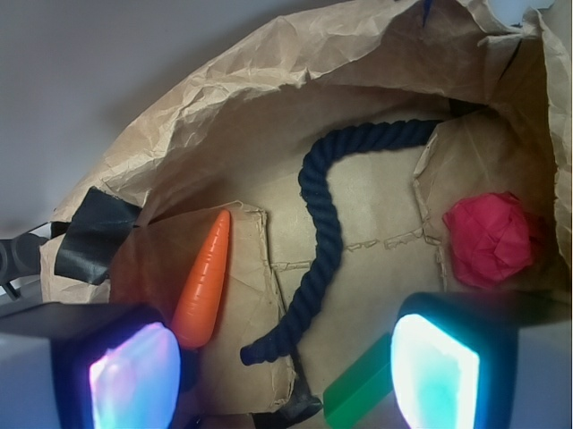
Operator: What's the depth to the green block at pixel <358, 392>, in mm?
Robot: ~169 millimeters.
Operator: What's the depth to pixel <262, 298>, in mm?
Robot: ~205 millimeters.
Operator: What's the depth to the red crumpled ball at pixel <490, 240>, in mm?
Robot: ~141 millimeters.
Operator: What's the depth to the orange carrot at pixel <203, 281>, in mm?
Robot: ~199 millimeters.
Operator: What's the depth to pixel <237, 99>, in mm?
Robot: ~118 millimeters.
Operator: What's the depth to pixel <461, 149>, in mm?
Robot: ~180 millimeters.
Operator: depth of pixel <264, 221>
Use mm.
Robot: ~206 millimeters.
